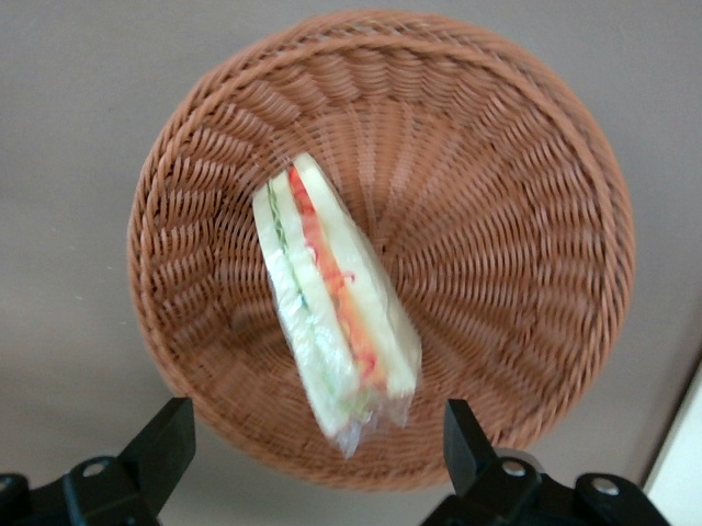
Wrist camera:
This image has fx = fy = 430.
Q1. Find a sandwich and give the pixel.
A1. (330, 318)

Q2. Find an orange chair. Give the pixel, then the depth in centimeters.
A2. Orange chair not found.

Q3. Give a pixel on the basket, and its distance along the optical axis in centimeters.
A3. (494, 219), 27.4 cm

